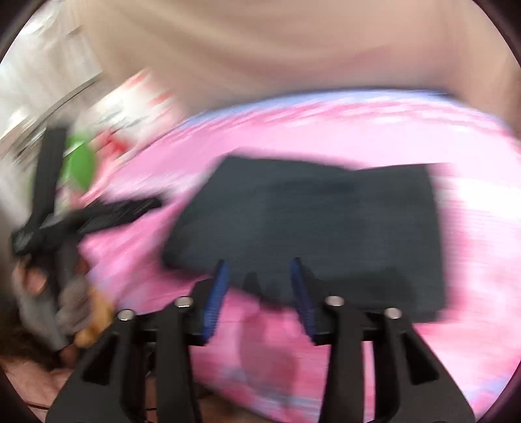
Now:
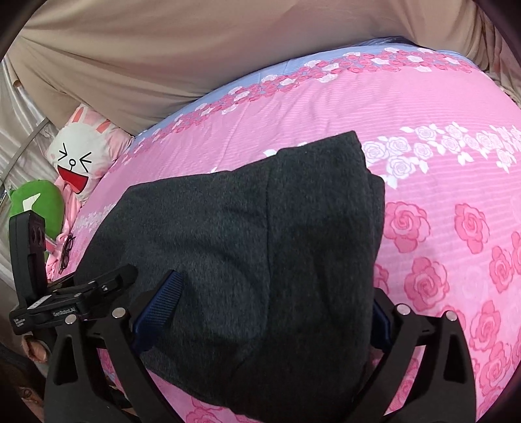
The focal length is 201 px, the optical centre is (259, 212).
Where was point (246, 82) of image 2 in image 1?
[316, 98]
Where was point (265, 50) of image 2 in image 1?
[339, 76]
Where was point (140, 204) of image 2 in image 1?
[236, 183]
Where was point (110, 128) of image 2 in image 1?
[165, 102]
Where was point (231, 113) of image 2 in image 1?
[308, 125]
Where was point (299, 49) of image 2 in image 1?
[367, 82]
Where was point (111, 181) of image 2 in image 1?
[164, 153]
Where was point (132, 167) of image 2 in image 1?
[194, 146]
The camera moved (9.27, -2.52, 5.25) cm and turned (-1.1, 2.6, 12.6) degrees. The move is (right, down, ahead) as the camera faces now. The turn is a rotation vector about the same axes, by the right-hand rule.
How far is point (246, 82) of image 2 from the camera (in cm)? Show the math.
In image 1: (316, 98)
Lens distortion: too large to triangulate
Depth by eye ~ 40.3 cm
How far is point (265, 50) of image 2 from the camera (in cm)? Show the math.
In image 1: (339, 76)
Lens distortion: too large to triangulate
Depth by eye ~ 35.2 cm
